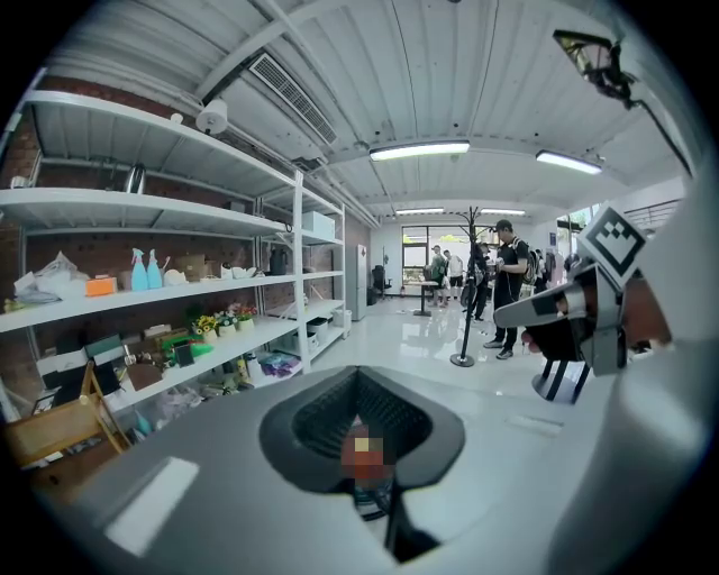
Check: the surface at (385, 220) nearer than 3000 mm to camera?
No
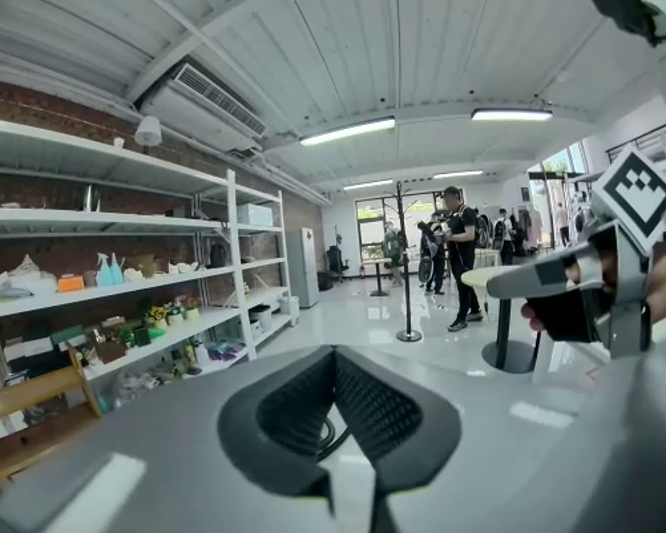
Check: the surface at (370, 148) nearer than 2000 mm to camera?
No
